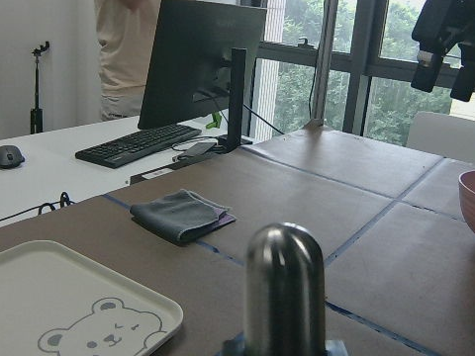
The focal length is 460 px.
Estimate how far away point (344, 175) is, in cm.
103.0
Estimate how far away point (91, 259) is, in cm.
61.6
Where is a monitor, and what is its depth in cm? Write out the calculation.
Location: (188, 84)
Endpoints: (193, 117), (215, 3)
Size in pixels = √((215 − 193)² + (117 − 3)²) = 116 px
True size ≈ 31.4 cm
Depth = focal length × true size ÷ size in pixels = 460 × 31.4 ÷ 116 = 124.5 cm
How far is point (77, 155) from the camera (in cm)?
127.1
